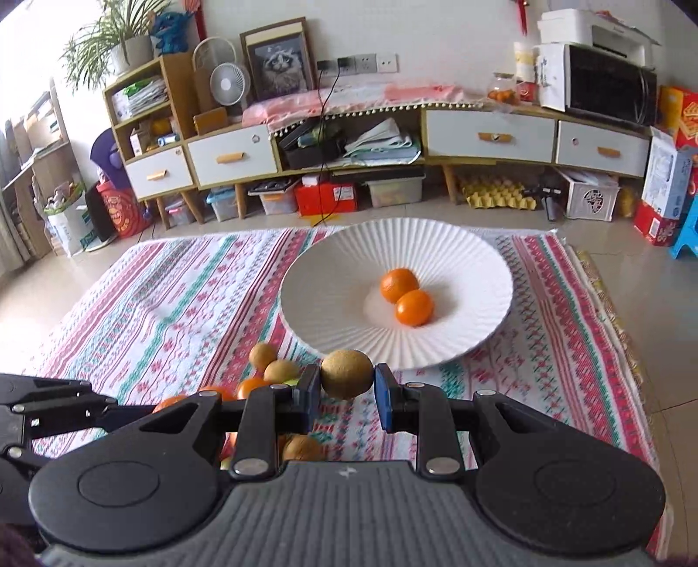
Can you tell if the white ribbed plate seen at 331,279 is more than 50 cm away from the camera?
No.
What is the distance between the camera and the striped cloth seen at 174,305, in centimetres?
37.2 cm.
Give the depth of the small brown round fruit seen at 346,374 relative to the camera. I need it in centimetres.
13.4 cm.
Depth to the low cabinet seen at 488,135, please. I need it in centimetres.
93.3 cm.
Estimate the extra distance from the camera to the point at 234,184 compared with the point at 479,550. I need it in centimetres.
119.5 cm.
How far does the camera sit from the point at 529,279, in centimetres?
31.2 cm.
